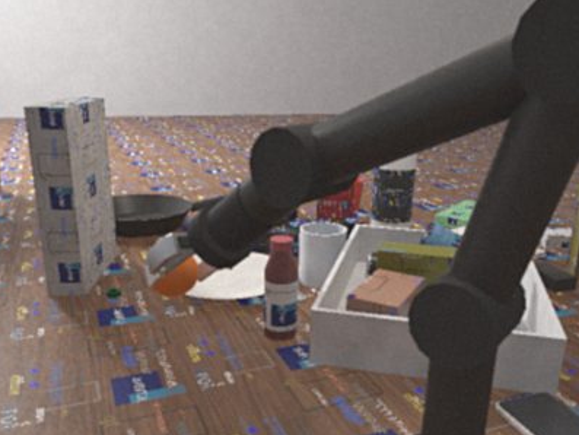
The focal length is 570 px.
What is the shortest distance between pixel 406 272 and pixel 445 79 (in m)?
0.497

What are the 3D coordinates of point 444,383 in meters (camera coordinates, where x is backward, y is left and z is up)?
(-0.453, -0.125, -0.134)

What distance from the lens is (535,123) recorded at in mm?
372

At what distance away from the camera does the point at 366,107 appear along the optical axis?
1.491ft

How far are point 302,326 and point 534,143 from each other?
0.518 metres

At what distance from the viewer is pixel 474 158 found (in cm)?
232.4

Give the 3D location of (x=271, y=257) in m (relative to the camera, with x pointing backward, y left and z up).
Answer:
(-0.764, 0.023, -0.054)

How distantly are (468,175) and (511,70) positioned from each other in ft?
5.435

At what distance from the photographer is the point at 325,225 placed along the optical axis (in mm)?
1015

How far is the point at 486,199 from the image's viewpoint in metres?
0.407

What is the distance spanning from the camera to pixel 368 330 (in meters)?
0.694

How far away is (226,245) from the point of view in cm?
58.7

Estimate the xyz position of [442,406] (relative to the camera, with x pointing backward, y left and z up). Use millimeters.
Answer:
(-458, -126, -155)

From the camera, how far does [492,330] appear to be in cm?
40.6

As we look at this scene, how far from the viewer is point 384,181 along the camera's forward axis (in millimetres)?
1202
